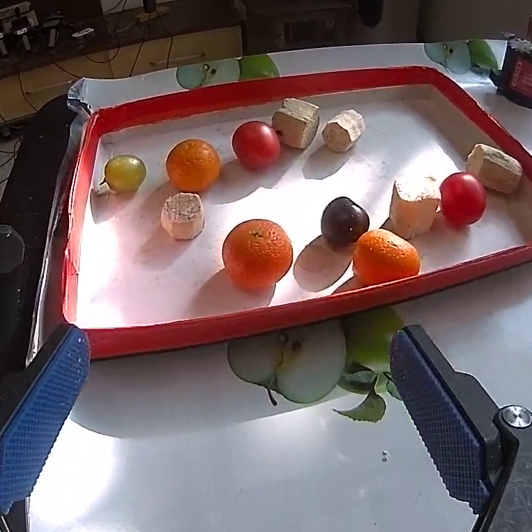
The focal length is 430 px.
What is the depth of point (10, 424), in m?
0.070
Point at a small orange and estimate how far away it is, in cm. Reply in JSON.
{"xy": [192, 167], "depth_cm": 26.5}
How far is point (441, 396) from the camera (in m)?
0.081
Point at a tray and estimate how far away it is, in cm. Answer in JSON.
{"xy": [139, 290], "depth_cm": 22.9}
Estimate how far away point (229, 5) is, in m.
1.872
